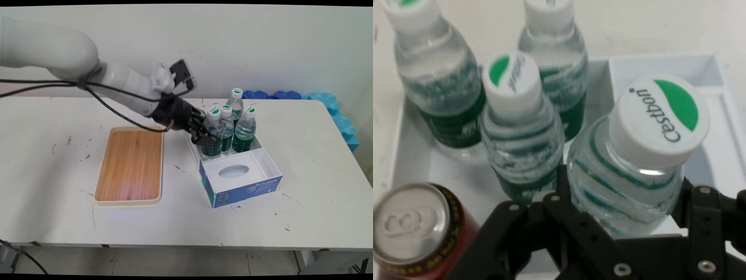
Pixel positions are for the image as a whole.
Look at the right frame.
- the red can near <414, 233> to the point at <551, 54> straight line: 150 millimetres.
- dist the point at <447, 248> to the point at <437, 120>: 112 millimetres.
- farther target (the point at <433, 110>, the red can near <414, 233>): The point at <433, 110>.
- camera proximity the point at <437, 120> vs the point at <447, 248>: The point at <447, 248>.
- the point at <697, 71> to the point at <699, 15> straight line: 157 millimetres.
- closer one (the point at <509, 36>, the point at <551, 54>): The point at <551, 54>.
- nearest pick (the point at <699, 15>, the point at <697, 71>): The point at <697, 71>.
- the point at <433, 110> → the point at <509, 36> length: 209 millimetres.
